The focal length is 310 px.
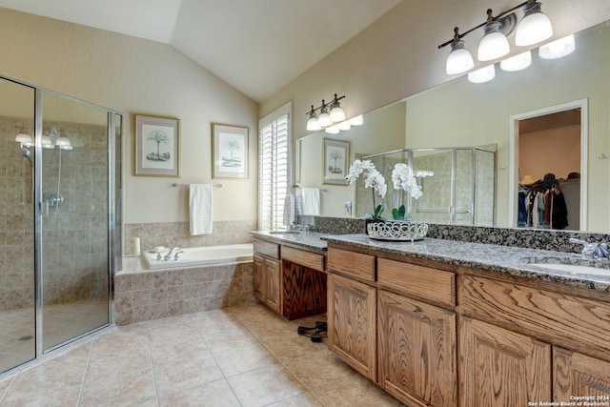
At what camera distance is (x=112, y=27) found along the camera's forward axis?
11.1ft

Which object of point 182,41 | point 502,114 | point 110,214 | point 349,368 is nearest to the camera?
point 502,114

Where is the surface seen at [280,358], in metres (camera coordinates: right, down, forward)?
(-0.17, 1.08, 2.12)

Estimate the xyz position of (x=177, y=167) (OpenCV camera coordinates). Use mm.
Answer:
(-1573, -448, 3773)

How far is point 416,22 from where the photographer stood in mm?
1999

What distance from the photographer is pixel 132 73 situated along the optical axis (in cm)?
353

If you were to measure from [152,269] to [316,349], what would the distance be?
1.73m

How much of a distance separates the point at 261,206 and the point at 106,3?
2713 mm

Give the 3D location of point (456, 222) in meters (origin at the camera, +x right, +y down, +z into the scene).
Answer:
(0.91, 0.12, 1.84)

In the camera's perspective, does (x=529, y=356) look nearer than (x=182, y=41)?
Yes

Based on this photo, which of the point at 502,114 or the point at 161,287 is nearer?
the point at 502,114

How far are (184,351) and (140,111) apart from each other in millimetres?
2743

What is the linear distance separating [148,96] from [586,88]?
12.9ft

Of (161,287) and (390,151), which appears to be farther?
(161,287)

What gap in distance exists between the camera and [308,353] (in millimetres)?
2195

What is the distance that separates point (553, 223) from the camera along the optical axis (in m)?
1.42

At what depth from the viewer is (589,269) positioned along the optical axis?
118cm

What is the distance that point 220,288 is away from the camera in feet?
10.5

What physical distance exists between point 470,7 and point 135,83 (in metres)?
3.45

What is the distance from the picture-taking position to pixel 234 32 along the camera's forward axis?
122 inches

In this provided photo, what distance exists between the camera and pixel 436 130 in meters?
1.98

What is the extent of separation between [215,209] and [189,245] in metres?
0.56

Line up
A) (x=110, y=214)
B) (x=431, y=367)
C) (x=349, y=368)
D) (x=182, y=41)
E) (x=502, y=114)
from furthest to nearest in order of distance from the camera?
1. (x=182, y=41)
2. (x=110, y=214)
3. (x=349, y=368)
4. (x=502, y=114)
5. (x=431, y=367)
